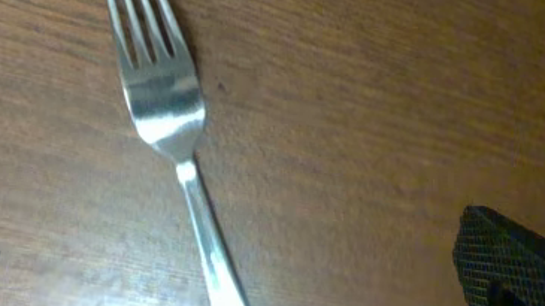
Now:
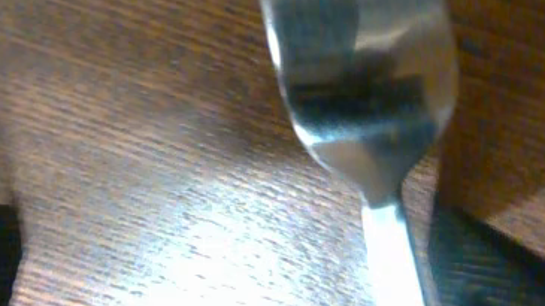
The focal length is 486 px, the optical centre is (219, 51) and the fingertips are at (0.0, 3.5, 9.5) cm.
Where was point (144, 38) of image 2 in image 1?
[64, 93]
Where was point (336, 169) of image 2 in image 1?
[156, 146]
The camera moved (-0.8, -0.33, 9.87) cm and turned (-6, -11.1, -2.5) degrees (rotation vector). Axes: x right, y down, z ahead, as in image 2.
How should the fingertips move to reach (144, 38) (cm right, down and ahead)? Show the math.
Match in image 1: (64, 93)
Lens distortion: small, but the shift is too small to rely on once the turn is undone
Estimated depth: about 8.8 cm
Right of the camera = (x - centre x) * depth / focal length = (144 - 219) * 8.8 / 486 = -1.4 cm
Down from the camera = (y - centre y) * depth / focal length = (38 - 51) * 8.8 / 486 = -0.2 cm
Offset = (right, down, depth) - fingertips = (-1.4, -0.2, 8.8) - (0.0, 3.5, 9.5) = (-1.4, -3.7, -0.7) cm
Between the fingers? no
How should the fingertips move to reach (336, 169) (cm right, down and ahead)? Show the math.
Match in image 1: (156, 146)
Lens distortion: small
Corrected for the turn = (156, 146) rotated by (6, 11.1, 2.5) degrees = (248, 93)
Shift in x = 248 - 336 = -88 px
Pixels from centre = 248 - 219 = 29 px
Depth = (focal length * move right - pixels from centre * move ahead) / shift = (486 * (-0.8) - 29 * 9.87) / (-88) = (-388.8 - 286.23) / (-88) = -675.03 / (-88) = 7.7 cm
Right of the camera = (x - centre x) * depth / focal length = (336 - 219) * 7.7 / 486 = 1.9 cm
Down from the camera = (y - centre y) * depth / focal length = (169 - 51) * 7.7 / 486 = 1.9 cm
Offset = (right, down, depth) - fingertips = (1.9, 1.9, 7.7) - (0.0, 3.5, 9.5) = (1.9, -1.6, -1.8) cm
Between the fingers? no
